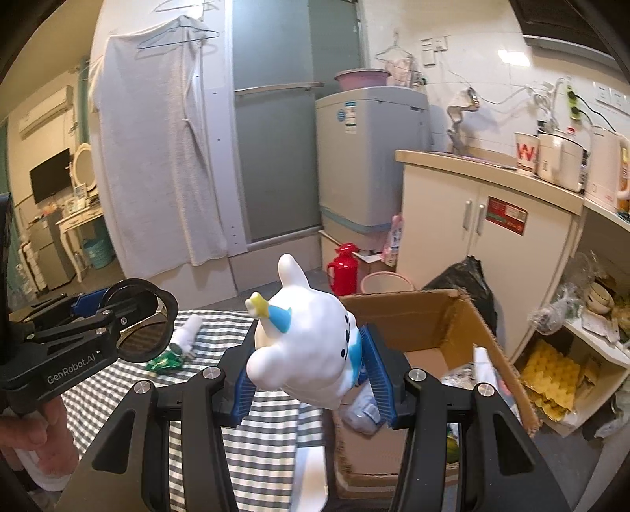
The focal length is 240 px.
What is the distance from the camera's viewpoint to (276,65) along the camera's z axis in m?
0.987

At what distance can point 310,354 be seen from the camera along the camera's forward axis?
0.081m

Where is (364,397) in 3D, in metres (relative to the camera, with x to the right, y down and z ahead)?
(0.072, 0.193, 0.312)

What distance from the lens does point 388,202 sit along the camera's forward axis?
104.9cm

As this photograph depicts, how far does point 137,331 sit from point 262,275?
1364mm

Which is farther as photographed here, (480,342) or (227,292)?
(227,292)

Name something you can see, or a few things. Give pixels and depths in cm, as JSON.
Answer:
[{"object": "green packet", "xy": [165, 360], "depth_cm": 35.7}, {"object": "open cardboard box", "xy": [444, 314], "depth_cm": 38.2}, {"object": "white roll", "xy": [188, 329], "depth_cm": 41.3}]

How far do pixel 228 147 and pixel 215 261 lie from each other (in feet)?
2.024

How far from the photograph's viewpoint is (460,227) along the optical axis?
2.427ft

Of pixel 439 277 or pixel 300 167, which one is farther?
pixel 300 167

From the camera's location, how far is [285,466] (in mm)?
230

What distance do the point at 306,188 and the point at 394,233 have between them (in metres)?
0.615

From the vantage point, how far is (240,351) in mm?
86

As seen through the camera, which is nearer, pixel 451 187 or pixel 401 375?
pixel 401 375

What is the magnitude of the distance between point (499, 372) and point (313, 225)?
4.490ft

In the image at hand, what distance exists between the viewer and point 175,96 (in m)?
0.772

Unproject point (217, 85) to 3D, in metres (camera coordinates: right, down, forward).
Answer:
(-0.484, -0.889, 0.896)

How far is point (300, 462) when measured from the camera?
0.243 m
